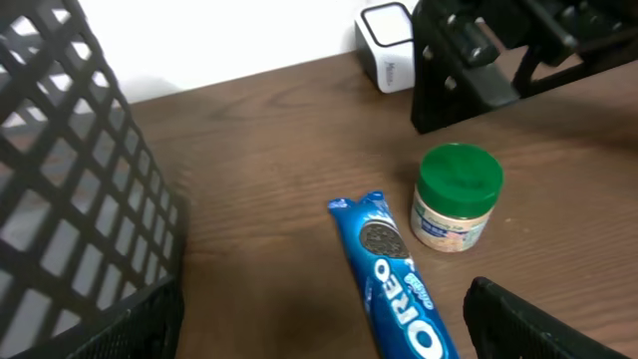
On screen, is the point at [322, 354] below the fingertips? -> yes
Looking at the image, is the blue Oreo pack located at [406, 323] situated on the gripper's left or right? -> right
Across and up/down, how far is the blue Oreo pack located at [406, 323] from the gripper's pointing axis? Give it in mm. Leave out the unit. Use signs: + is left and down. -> (-65, 133)
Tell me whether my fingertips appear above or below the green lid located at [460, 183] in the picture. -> below
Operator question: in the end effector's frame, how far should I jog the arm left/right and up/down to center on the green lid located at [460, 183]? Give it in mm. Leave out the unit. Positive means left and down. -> (-110, 43)
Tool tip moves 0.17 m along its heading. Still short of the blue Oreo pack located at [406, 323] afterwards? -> no
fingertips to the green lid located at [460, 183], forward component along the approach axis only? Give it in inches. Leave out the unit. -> 6.2
